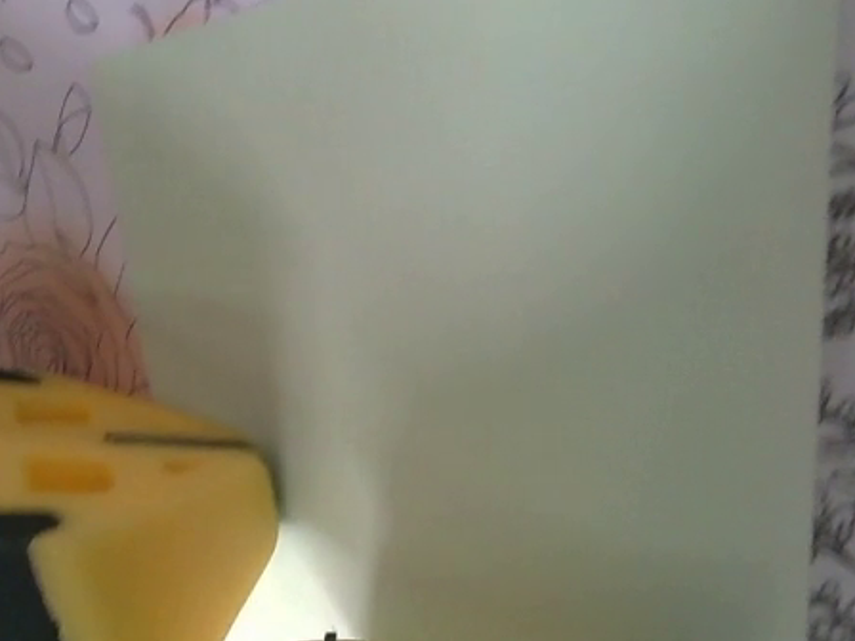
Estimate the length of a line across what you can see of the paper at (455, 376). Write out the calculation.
Actual size ≈ 8.6 cm
Endpoints: (152, 360), (815, 395)
Size in the image = √((815 − 152)² + (395 − 360)²) = 664 px
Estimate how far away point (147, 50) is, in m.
0.099
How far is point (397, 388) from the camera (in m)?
0.092
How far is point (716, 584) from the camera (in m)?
0.078
